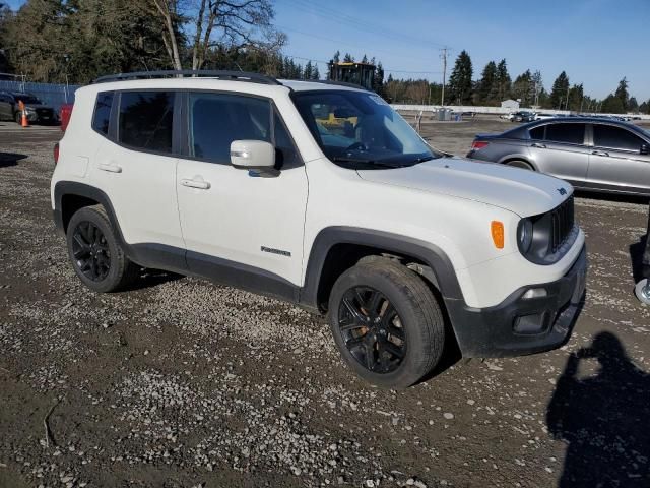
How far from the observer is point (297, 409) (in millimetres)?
3213

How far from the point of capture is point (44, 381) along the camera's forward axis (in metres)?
3.45

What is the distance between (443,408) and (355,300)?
834 millimetres

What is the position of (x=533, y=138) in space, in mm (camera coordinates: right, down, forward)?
(3872, -1950, 10078)

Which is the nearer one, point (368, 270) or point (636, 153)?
point (368, 270)

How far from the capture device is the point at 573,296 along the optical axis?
3.38m

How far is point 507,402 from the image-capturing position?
10.9ft

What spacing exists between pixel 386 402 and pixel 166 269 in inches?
86.2

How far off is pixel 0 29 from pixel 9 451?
7586cm

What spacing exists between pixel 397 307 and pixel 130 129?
2733 millimetres

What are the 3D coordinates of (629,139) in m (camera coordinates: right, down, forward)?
(5.26, -1.80, 9.39)

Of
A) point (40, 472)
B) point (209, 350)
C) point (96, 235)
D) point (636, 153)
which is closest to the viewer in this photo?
point (40, 472)

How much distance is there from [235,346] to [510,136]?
806 cm

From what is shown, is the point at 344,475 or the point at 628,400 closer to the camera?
the point at 344,475

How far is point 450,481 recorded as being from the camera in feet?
8.63

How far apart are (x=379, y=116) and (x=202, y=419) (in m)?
2.60

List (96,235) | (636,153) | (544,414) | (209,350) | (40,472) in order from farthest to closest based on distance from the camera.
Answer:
(636,153) → (96,235) → (209,350) → (544,414) → (40,472)

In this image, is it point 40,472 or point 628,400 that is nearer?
point 40,472

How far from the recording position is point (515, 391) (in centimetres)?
344

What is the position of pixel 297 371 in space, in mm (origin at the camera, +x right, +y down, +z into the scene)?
(-188, 856, 3648)

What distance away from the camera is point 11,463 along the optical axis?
8.83ft

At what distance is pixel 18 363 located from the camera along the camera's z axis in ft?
12.1

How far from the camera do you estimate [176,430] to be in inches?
117
